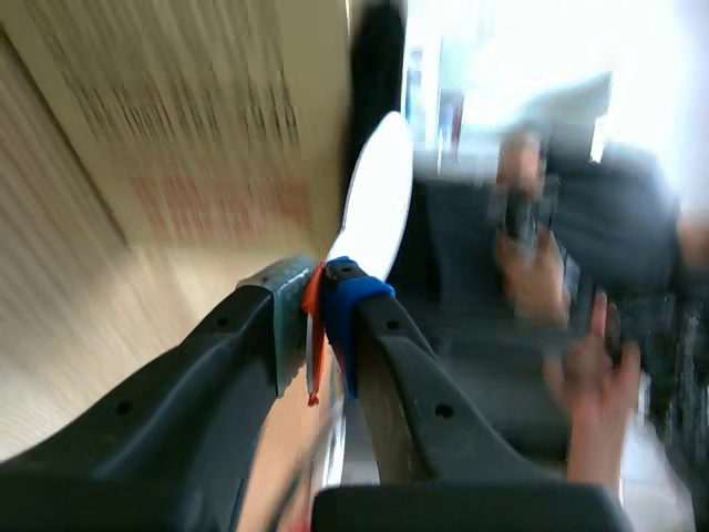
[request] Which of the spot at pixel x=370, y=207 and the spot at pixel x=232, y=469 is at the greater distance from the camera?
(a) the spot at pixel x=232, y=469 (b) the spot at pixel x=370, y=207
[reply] b
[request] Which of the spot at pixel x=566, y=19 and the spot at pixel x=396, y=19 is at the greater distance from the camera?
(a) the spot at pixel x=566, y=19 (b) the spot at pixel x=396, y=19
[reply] a
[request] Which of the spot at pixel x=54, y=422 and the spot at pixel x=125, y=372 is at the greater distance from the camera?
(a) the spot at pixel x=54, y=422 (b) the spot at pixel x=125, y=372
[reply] b
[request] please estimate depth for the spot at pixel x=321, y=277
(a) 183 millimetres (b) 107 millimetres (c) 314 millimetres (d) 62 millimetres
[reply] b
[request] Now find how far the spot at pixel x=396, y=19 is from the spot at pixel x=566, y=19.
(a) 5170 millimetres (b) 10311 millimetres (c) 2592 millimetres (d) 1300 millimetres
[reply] c
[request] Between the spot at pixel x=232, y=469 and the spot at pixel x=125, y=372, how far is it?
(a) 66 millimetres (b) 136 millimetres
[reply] b
